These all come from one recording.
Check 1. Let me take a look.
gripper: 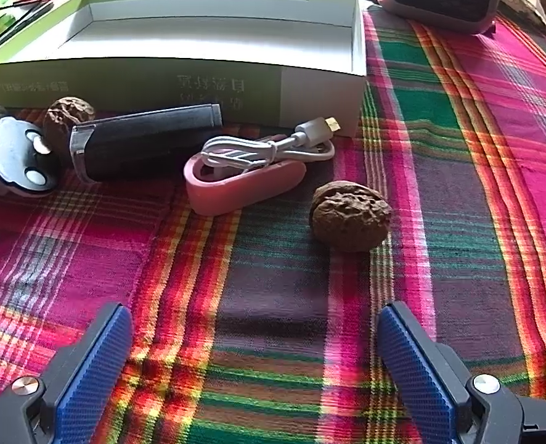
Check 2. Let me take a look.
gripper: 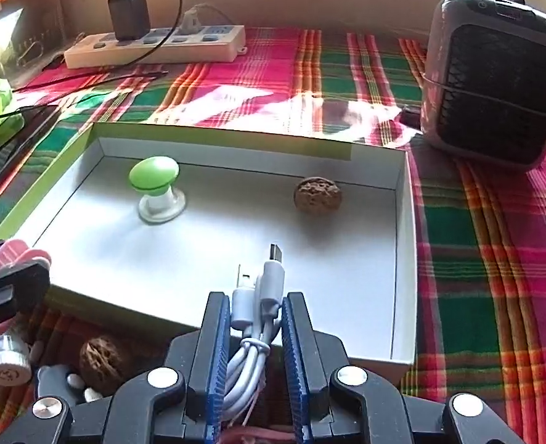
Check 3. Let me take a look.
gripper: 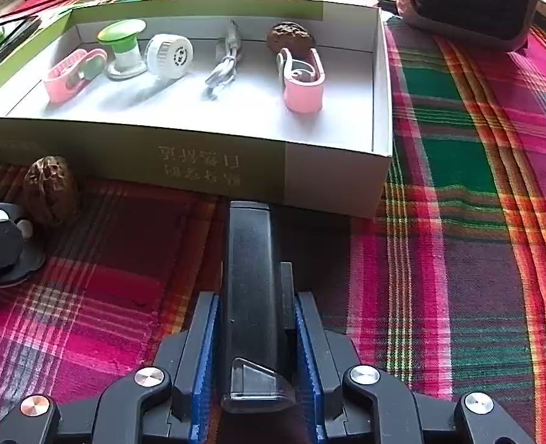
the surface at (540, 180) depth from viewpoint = 167 mm
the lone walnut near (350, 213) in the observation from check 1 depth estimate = 124 mm
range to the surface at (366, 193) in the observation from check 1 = 129 mm
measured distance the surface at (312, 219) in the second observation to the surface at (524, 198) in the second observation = 176 mm
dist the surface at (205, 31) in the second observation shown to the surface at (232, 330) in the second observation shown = 433 mm
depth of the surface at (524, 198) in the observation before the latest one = 254 mm
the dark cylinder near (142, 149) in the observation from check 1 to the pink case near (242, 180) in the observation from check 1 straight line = 45 mm
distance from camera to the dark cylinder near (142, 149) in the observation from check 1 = 147 mm
